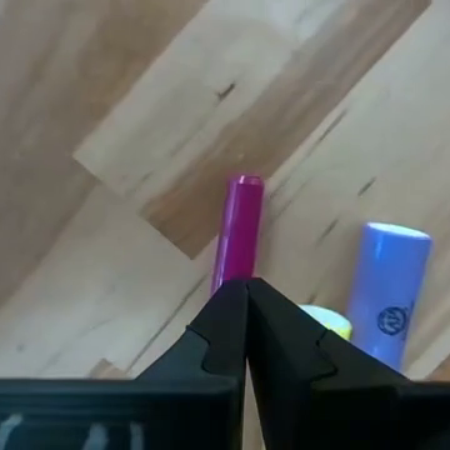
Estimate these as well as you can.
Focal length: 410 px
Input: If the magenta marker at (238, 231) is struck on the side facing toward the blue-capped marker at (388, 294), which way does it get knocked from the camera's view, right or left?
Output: left
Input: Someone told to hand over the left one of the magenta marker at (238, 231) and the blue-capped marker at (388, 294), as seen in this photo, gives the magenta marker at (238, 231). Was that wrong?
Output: no
